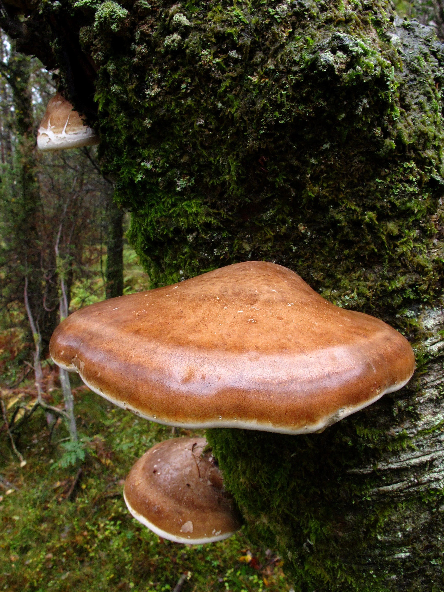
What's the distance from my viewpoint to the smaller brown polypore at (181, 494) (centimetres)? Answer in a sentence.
The distance from the camera to the smaller brown polypore at (181, 494) is 31 centimetres.
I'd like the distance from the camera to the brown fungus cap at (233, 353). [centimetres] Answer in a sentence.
From the lens, the brown fungus cap at (233, 353) is about 16 centimetres away.
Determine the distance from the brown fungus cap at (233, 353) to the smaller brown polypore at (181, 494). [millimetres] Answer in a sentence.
The distance separating the brown fungus cap at (233, 353) and the smaller brown polypore at (181, 494) is roughly 204 millimetres.
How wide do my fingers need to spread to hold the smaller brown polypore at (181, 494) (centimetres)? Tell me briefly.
The smaller brown polypore at (181, 494) is roughly 9 centimetres across.
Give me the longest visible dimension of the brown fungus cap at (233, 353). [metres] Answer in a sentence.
Taking its longest dimension, the brown fungus cap at (233, 353) measures about 0.15 metres.
